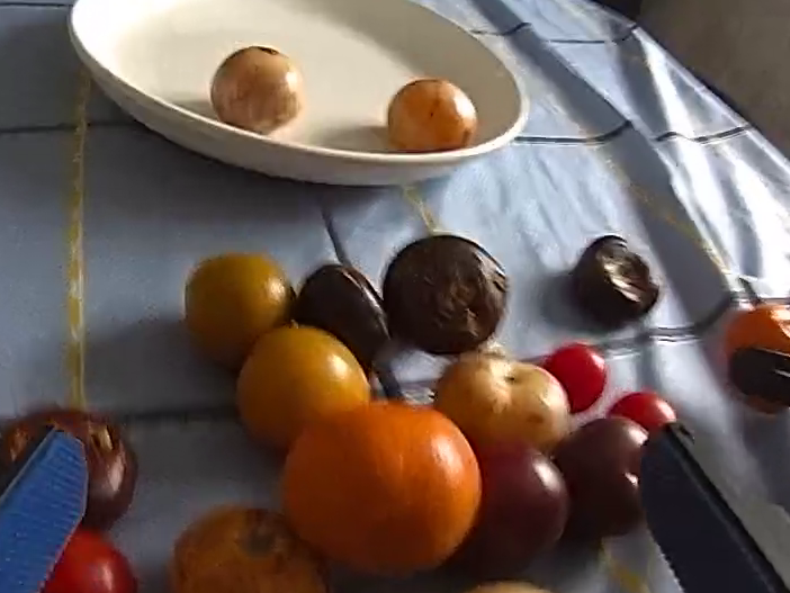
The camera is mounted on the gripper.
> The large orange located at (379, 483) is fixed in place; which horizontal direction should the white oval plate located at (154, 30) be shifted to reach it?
right
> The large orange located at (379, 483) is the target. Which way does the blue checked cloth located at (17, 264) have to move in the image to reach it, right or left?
right
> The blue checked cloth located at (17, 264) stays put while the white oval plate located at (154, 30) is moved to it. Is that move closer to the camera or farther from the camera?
closer
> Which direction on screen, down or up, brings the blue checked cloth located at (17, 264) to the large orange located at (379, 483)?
down
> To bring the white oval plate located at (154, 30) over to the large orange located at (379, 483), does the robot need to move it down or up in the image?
down
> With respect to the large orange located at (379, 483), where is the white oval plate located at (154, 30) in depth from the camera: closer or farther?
farther
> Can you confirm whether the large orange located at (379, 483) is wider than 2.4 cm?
yes
